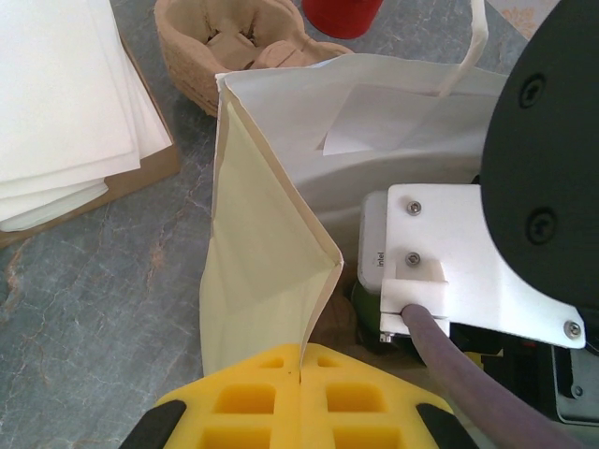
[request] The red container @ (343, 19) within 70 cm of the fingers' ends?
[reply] Yes.
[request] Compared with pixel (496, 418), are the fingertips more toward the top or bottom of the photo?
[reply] Top.
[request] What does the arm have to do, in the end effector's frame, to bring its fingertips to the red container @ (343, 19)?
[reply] Right: 4.8 cm, up: 10.2 cm and forward: 40.4 cm.
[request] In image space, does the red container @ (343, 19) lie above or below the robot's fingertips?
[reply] Above.
